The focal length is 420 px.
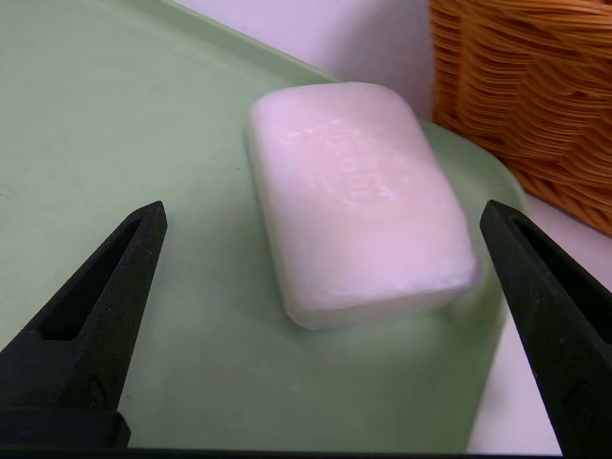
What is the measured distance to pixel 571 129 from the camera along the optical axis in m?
0.137

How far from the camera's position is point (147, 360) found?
12.1 cm

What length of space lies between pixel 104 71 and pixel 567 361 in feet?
0.645

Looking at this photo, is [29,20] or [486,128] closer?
[486,128]

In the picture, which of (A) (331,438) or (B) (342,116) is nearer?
(A) (331,438)

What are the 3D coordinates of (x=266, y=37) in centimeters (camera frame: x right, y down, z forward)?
(-2.1, -10.0, 21.5)

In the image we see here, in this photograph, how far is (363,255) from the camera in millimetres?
118

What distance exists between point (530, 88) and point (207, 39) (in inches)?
5.58

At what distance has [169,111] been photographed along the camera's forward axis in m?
0.173

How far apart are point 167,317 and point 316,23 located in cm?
17.9

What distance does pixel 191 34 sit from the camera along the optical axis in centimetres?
19.7

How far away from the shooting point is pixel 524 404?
0.442 feet

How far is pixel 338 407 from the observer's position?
123 mm

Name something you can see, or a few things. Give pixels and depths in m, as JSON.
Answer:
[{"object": "block", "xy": [354, 199], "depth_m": 0.127}]

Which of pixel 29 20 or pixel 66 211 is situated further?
pixel 29 20

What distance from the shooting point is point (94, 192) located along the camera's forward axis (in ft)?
0.484

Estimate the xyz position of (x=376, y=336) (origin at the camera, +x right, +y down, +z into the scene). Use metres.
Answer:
(0.023, 0.035, 0.136)
